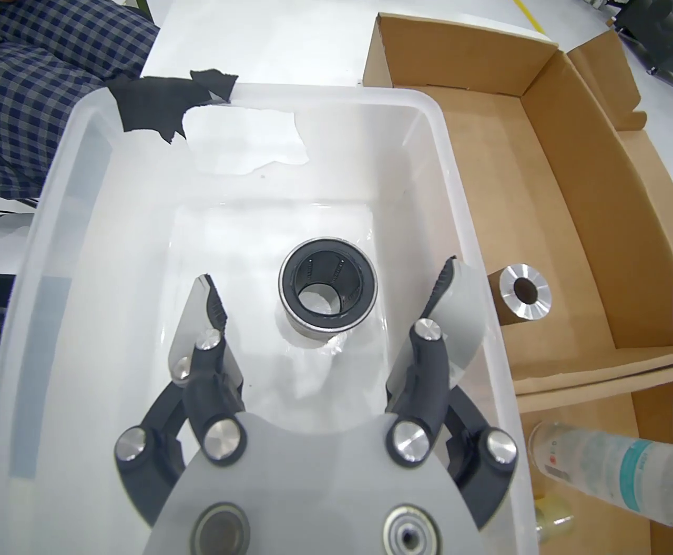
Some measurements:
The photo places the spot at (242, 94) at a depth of 12.8 centimeters.
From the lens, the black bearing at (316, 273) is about 15.2 centimeters away.
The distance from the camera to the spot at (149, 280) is 17.8 centimeters.
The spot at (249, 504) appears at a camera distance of 4.6 centimeters.
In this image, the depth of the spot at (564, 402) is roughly 12.2 centimeters.
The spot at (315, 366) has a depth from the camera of 17.8 centimeters.
